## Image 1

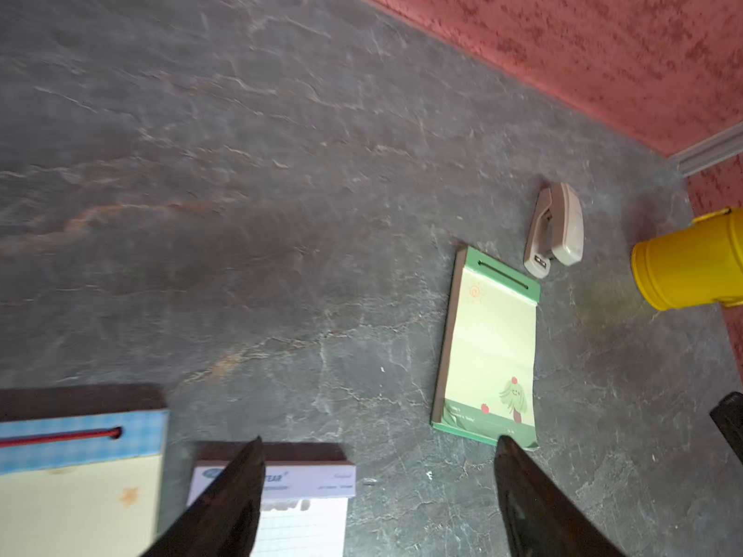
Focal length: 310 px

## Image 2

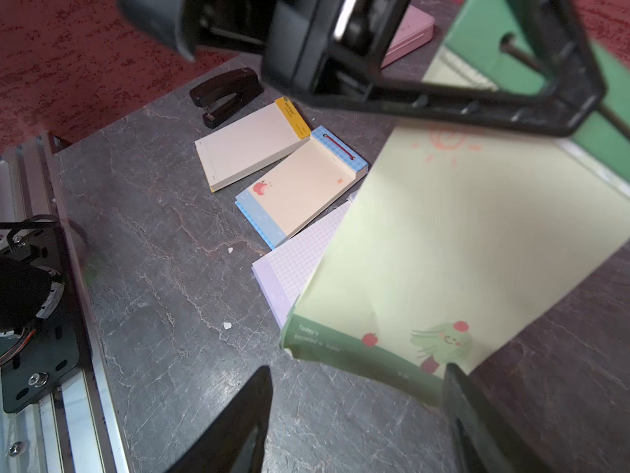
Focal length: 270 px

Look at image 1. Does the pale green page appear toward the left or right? right
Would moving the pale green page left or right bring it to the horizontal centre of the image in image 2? left
